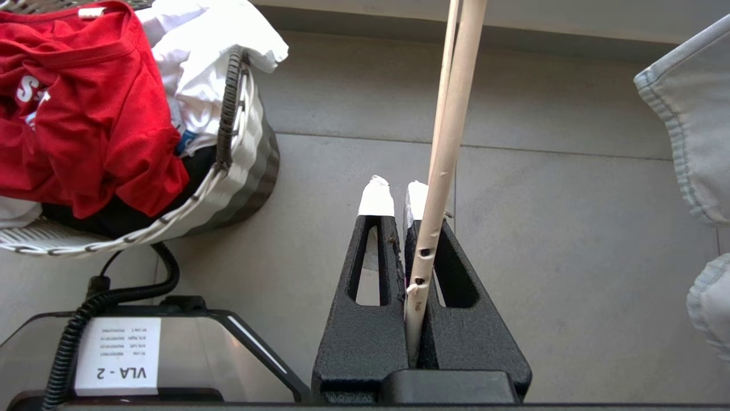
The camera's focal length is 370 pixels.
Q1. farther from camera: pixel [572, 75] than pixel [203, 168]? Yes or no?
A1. Yes.

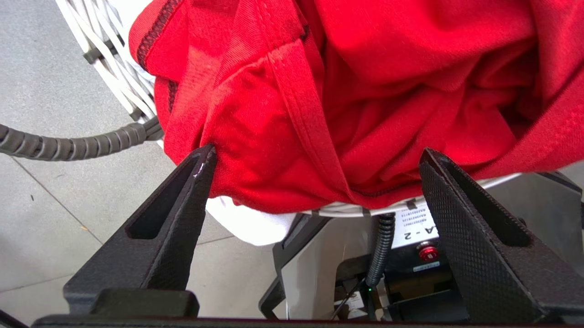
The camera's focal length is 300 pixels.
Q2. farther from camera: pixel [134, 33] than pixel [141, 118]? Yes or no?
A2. No.

